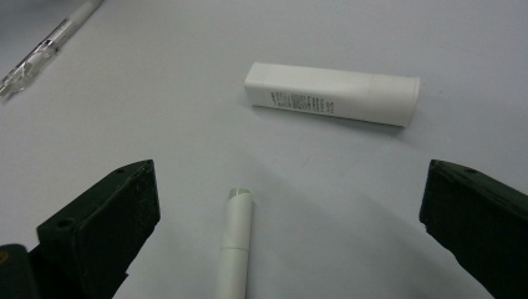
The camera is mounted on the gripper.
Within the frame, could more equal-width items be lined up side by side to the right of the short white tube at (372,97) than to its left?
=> no
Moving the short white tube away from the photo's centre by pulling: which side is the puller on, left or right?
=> right
